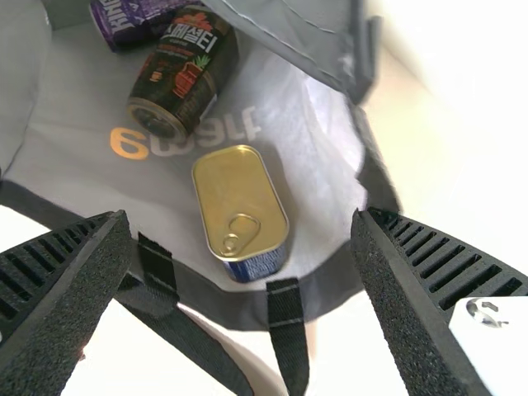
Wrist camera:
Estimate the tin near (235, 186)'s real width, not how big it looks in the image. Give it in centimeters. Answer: 5.6 centimeters.
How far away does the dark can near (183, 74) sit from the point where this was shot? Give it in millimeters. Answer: 286 millimeters.
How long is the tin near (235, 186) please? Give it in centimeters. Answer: 10.7 centimeters.
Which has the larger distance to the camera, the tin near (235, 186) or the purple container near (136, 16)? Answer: The purple container.
